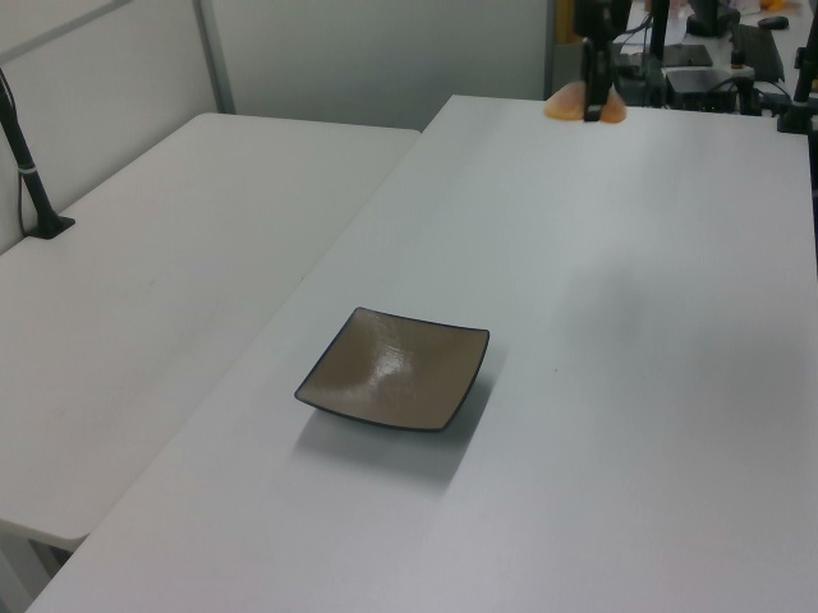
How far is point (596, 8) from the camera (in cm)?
101.8
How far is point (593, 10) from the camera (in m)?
1.02
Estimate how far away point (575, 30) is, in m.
1.06
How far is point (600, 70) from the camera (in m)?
1.04
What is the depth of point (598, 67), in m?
1.04
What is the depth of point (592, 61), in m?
1.06
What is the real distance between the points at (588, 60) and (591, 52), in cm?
1.3
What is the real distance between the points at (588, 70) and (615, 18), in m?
0.08
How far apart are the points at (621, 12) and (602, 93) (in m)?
0.11
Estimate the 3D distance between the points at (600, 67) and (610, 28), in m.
0.05
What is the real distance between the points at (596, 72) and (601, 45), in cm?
3.8
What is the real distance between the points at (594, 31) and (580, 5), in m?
0.04
